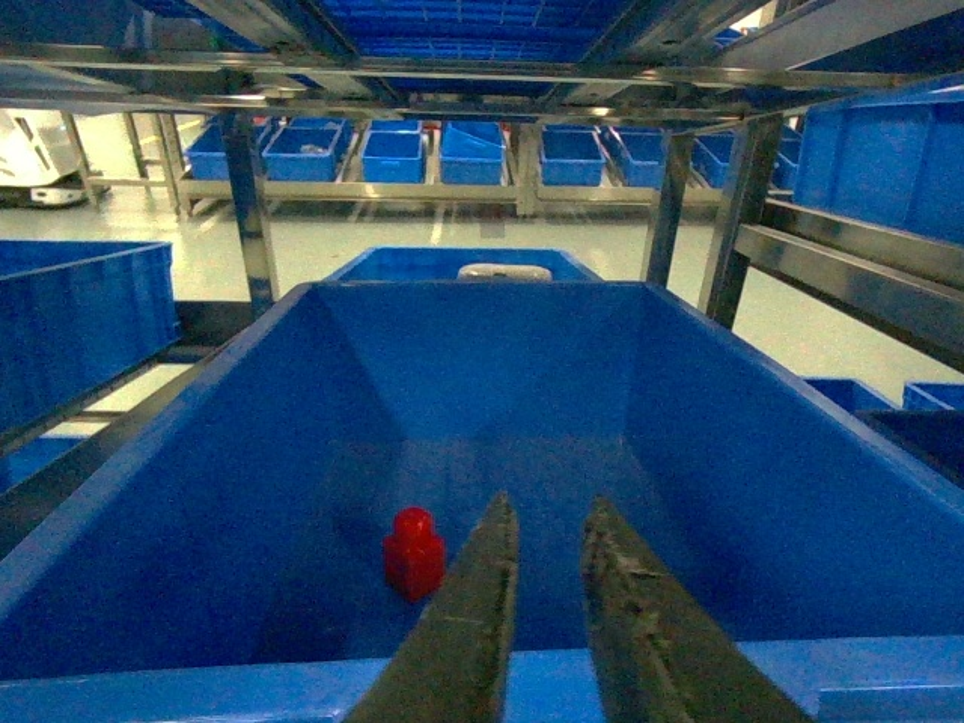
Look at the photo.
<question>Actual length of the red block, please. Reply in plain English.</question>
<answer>That's around 6.4 centimeters.</answer>
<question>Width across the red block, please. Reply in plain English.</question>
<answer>It's about 4.3 centimeters across.</answer>
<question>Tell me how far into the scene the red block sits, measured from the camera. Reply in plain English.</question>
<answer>Close to 39.5 centimeters.</answer>
